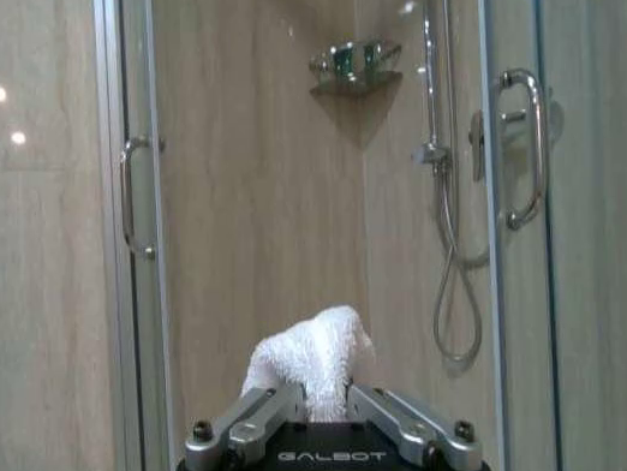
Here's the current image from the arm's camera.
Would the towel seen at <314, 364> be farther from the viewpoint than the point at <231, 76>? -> no
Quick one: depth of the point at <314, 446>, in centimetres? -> 13.2 centimetres
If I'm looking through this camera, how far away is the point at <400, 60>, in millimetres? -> 1277 millimetres
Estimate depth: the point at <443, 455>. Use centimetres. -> 13.1 centimetres
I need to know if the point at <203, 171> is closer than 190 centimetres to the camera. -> yes
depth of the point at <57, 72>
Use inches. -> 38.4 inches
